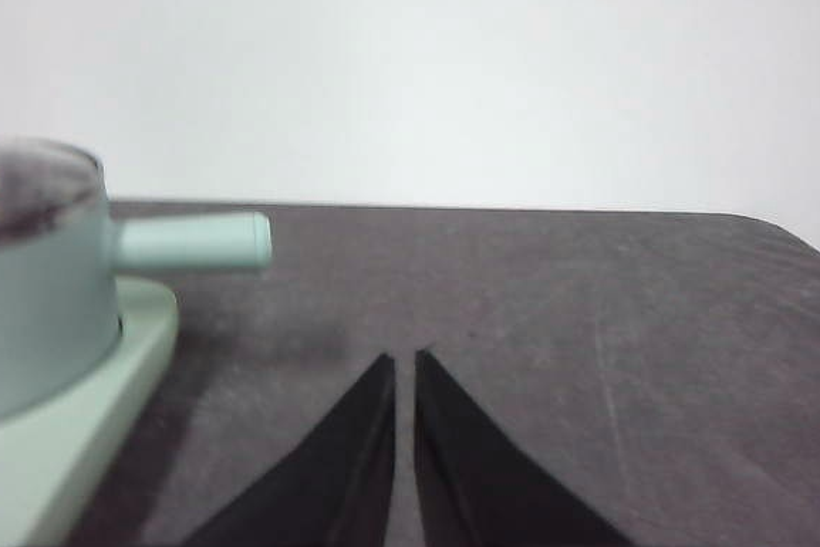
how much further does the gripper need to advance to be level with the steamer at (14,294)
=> 14.3 cm
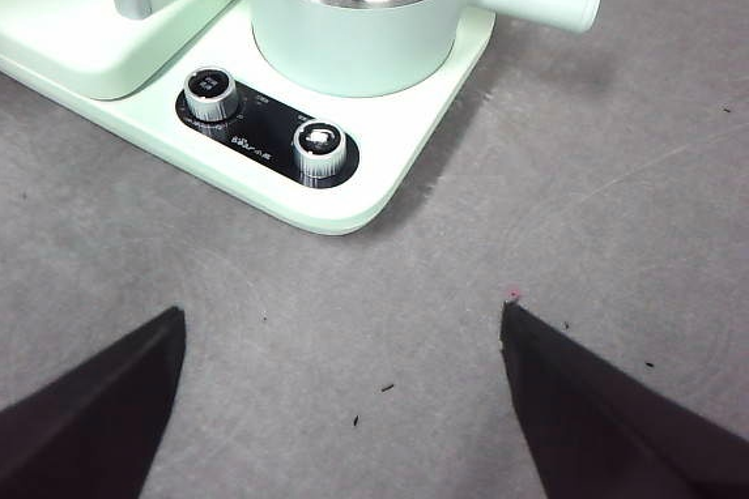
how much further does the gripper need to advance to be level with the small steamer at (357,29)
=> 26.3 cm
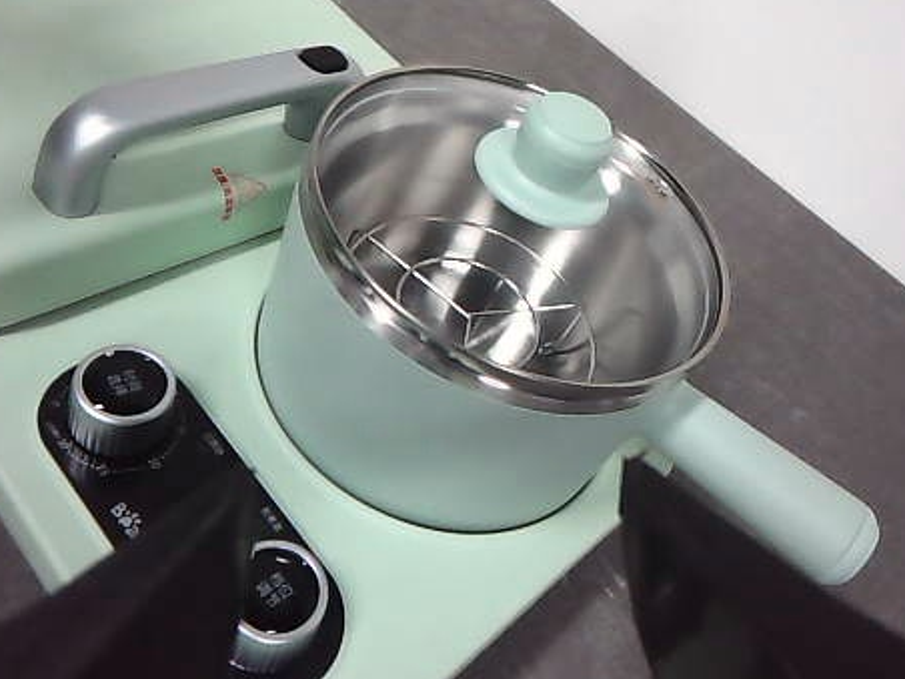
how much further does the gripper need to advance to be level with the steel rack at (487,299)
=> 24.1 cm
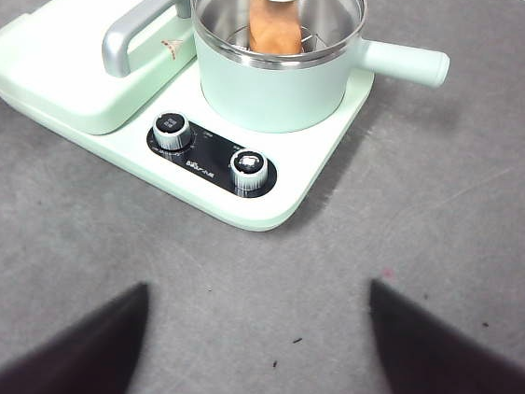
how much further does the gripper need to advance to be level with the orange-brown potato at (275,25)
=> 30.3 cm
